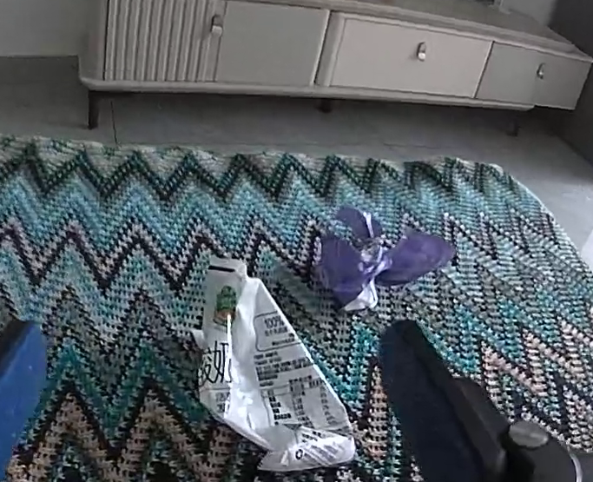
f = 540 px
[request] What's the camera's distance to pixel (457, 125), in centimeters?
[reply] Close to 180.2 centimeters.
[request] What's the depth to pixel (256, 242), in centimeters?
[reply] Roughly 37.2 centimeters from the viewpoint.
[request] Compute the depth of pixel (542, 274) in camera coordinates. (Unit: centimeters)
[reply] 41.5 centimeters, roughly.
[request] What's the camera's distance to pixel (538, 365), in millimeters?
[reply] It's 338 millimeters away.
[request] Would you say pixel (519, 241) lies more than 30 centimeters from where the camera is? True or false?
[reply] True.
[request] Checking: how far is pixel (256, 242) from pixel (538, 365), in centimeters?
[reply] It's about 21.8 centimeters.
